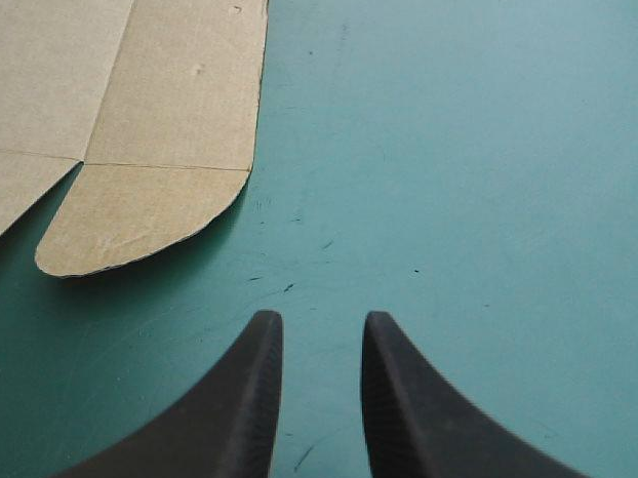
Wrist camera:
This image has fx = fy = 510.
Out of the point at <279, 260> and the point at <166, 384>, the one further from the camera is the point at <279, 260>.
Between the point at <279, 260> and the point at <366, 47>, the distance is 18.1 cm.
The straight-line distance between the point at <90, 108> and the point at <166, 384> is 16.6 cm.
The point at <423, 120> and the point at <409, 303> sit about 12.8 cm from each other.
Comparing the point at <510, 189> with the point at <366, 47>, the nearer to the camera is the point at <510, 189>.
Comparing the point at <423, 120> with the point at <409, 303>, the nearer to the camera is the point at <409, 303>.
